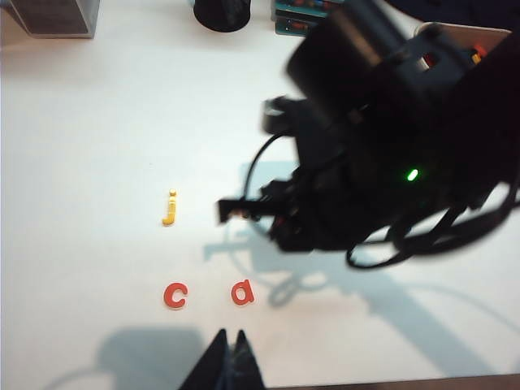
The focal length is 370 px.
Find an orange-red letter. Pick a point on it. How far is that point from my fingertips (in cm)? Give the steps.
Where the fingertips would meet: pixel (230, 344), depth ~ 9.5 cm
Orange-red letter: pixel (244, 284), depth ~ 38.2 cm
Forward = object depth - fingertip depth = 38.2 - 9.5 = 28.7 cm
Right of the fingertips ~ -1.4 cm
Down from the fingertips ~ 5.4 cm
Straight-line distance = sqrt(forward**2 + right**2 + down**2) = sqrt(28.7**2 + (-1.4)**2 + 5.4**2) = 29.2 cm
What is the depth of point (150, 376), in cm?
33.7
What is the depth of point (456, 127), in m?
0.145
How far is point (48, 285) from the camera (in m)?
0.360
